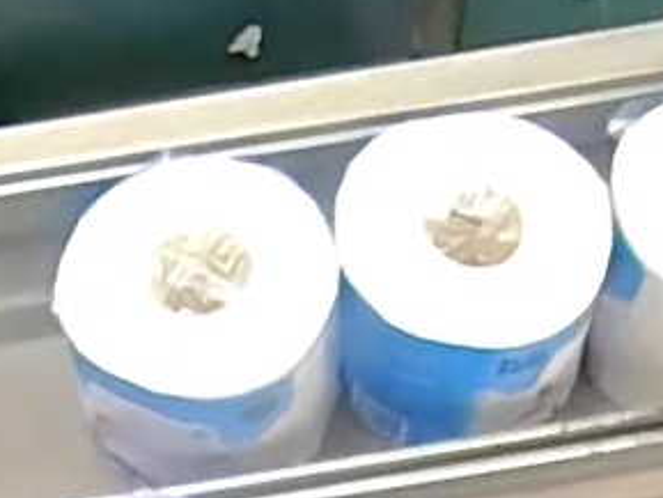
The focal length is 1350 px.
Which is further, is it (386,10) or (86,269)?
(386,10)

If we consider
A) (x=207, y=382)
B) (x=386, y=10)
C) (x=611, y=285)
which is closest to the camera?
(x=207, y=382)

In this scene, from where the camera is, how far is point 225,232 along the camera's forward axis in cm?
55.2

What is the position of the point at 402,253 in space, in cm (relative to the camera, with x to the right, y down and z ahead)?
(2.8, 0.2, 55.1)

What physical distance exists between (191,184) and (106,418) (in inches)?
4.22

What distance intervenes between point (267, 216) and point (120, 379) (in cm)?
9.2

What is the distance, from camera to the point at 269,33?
208.6 centimetres

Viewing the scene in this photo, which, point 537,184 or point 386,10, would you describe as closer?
point 537,184

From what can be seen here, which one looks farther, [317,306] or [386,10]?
[386,10]

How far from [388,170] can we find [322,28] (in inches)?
58.23

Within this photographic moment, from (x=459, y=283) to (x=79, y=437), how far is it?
0.193m

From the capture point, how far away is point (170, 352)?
523 mm

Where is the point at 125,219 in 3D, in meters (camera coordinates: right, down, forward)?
(-0.085, -0.012, 0.551)

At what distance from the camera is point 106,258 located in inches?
21.28

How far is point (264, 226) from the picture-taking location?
555 millimetres

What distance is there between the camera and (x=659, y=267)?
0.554 m

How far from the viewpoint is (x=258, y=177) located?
0.567m

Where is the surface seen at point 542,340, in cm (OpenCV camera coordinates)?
(8.3, 3.6, 54.0)

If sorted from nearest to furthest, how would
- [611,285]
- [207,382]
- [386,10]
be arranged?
[207,382] < [611,285] < [386,10]

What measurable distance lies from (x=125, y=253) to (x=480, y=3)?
5.778 ft

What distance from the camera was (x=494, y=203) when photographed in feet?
1.852

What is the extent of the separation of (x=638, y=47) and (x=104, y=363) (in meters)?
0.402

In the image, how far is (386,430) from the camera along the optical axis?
608 mm
